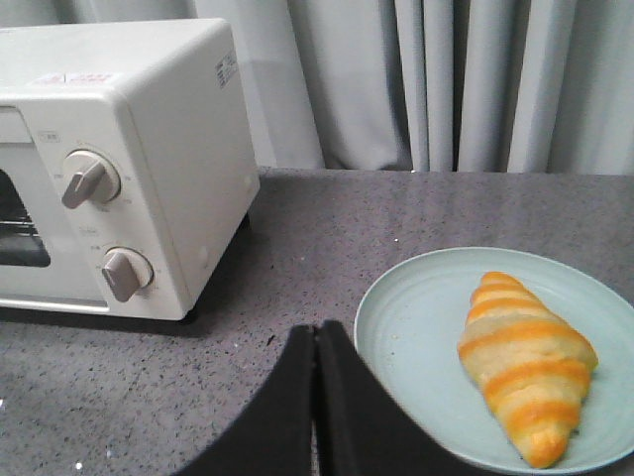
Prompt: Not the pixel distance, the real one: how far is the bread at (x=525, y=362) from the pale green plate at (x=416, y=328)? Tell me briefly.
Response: Somewhere around 97 mm.

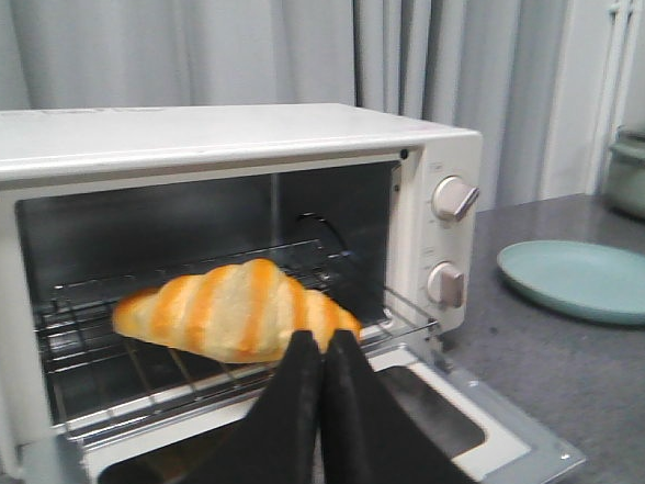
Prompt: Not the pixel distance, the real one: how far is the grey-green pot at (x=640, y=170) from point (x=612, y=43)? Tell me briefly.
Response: Somewhere around 240 mm.

